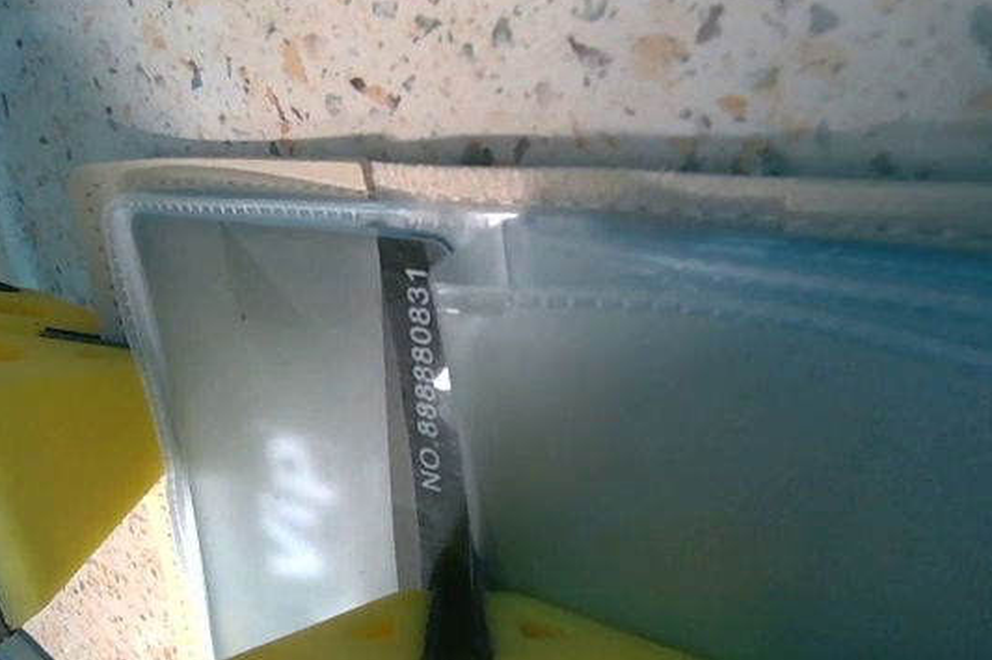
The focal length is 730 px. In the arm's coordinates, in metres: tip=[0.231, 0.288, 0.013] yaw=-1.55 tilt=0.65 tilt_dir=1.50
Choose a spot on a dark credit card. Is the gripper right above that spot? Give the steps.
Dark credit card: pixel (427, 389)
Going straight down, the gripper lands at: (454, 625)
Offset right in the picture: about -0.004 m
Offset up in the picture: about 0.033 m
Picture right, in the arm's axes = (cos(yaw), sin(yaw)) = (cos(-1.55), sin(-1.55)) = (0.021, -1.000)
Picture up, in the arm's axes = (-sin(yaw), cos(yaw)) = (1.000, 0.021)
Move = offset right * picture right + offset up * picture up = -0.004 * (0.021, -1.000) + 0.033 * (1.000, 0.021) = (0.033, 0.005) m
Target = tip + move = (0.231, 0.288) + (0.033, 0.005) = (0.264, 0.293) m
Distance to move = sqrt(0.033^2 + 0.005^2) = 0.033 m
Lined up (within 0.02 m)? 0.033 >= 0.02, so no
